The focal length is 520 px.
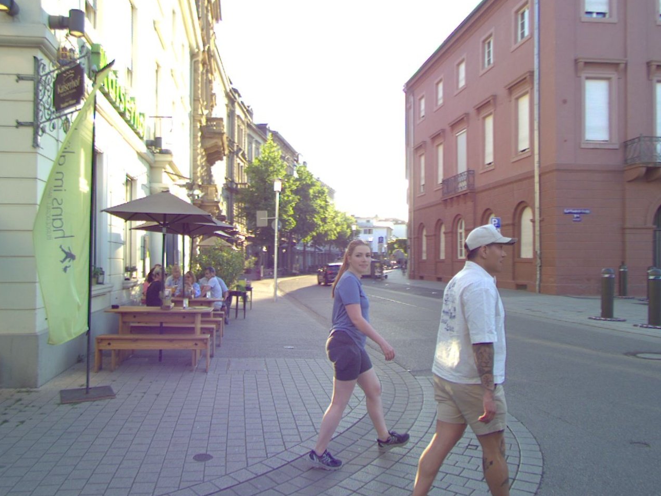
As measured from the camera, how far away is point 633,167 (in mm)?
22279

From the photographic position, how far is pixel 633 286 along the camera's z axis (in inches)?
879

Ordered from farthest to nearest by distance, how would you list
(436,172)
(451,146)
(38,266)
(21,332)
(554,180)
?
(436,172), (451,146), (554,180), (21,332), (38,266)

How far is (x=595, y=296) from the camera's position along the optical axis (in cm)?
2018

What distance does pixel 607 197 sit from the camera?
2239 cm

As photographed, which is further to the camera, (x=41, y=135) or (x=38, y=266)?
(x=41, y=135)

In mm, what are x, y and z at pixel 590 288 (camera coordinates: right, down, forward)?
(10459, 1586, 22111)

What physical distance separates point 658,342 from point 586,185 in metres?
14.2

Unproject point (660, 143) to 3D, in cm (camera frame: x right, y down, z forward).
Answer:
(1357, -416, 2289)

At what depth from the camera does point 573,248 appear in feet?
72.5

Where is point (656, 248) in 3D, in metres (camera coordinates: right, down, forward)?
(13.24, 0.03, 22.54)

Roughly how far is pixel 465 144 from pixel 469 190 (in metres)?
3.24

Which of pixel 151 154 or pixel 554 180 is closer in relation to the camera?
pixel 151 154

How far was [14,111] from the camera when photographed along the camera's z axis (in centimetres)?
583

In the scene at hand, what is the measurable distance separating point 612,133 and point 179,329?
21.1 meters

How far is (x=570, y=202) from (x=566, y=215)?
528mm

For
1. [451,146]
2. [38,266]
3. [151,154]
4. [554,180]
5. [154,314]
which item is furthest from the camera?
[451,146]

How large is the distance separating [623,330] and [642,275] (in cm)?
1333

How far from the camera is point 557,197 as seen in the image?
22.1m

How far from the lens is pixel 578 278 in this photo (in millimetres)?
22115

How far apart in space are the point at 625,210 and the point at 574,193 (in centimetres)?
225

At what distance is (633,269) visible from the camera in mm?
22386

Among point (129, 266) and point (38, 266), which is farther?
point (129, 266)
